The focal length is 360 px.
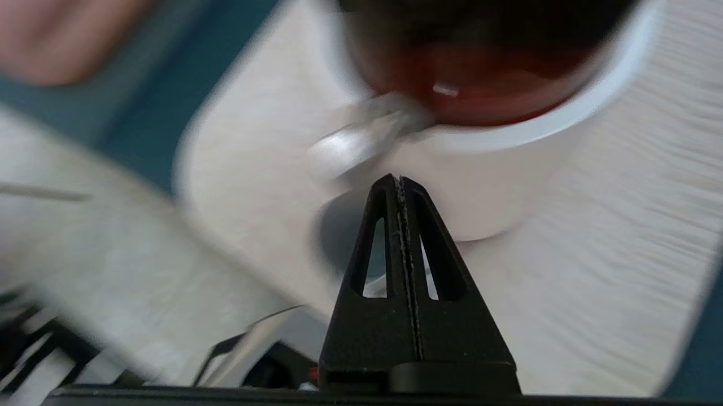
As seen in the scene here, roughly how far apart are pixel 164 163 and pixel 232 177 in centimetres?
52.4

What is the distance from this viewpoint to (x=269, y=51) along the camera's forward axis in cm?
57.0

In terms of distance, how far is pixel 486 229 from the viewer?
37.1 centimetres

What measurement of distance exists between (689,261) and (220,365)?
1.002 meters

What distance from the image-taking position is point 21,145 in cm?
185.4

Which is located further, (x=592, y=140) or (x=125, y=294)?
(x=125, y=294)

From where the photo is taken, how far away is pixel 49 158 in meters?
1.769

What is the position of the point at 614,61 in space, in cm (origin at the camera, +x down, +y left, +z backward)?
(-7.3, -13.1, -18.4)

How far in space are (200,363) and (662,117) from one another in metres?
1.394

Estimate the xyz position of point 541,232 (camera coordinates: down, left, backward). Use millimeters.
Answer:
(32, -197, -392)

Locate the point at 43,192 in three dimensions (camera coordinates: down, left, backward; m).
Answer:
(-0.052, 1.493, -1.685)

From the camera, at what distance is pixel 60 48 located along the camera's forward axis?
82.0 centimetres

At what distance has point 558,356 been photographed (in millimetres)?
352

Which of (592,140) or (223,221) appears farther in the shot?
(223,221)

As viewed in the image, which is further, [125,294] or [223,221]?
[125,294]

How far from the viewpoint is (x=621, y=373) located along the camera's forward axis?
33.8cm

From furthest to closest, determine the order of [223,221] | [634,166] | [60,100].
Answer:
[60,100] > [223,221] > [634,166]

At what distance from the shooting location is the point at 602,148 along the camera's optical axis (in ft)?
1.332

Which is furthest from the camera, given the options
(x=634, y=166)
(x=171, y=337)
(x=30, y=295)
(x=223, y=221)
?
(x=30, y=295)

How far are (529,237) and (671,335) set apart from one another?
15.3cm

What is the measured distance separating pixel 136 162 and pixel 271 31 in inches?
23.49

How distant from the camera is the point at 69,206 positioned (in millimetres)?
1635

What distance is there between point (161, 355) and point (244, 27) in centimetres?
115.0
